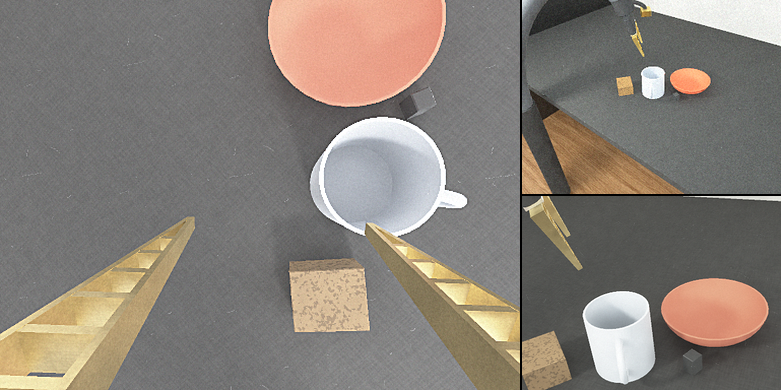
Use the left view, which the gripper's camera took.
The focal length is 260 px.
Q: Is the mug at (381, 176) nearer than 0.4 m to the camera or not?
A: yes
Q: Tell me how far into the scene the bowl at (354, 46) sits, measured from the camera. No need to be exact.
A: The estimated depth of the bowl at (354, 46) from the camera is 29 cm.
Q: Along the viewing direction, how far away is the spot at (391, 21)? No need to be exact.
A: The spot at (391, 21) lies at roughly 28 cm from the camera.
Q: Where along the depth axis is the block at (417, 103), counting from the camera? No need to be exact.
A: The distance from the camera to the block at (417, 103) is 26 cm.
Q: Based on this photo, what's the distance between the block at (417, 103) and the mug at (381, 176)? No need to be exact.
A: The distance separating the block at (417, 103) and the mug at (381, 176) is roughly 8 cm.
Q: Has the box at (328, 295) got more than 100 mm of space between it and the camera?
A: yes
